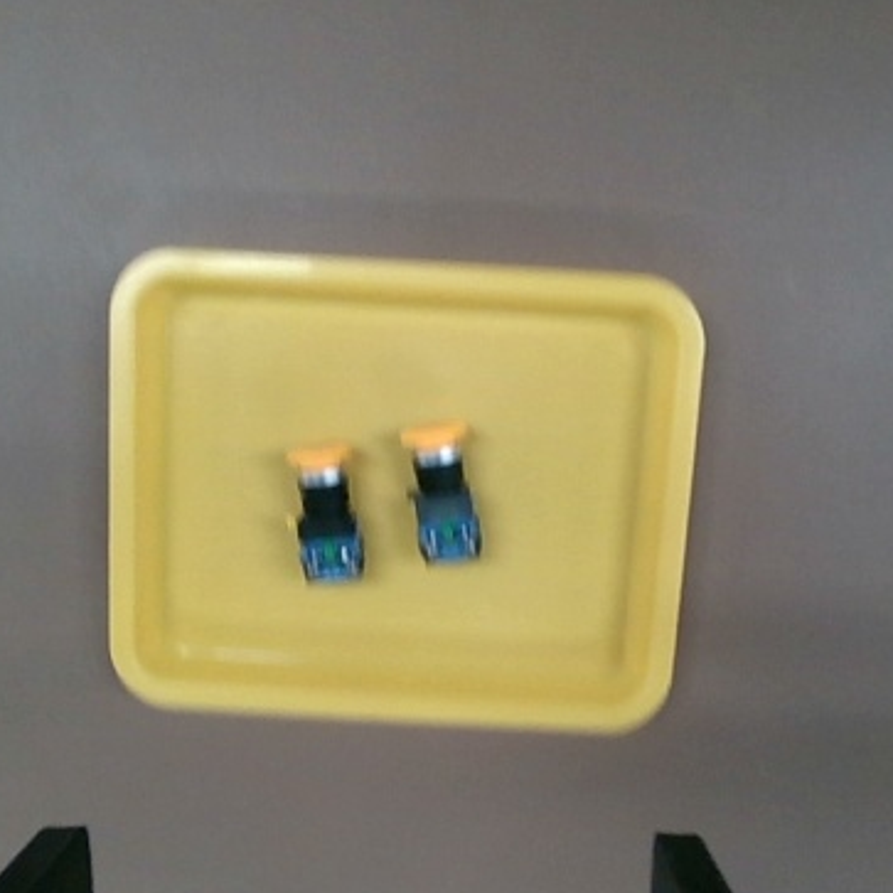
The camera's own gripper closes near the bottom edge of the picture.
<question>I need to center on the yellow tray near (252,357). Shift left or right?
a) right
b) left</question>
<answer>b) left</answer>
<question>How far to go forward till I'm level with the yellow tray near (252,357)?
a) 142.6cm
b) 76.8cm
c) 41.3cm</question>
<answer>c) 41.3cm</answer>
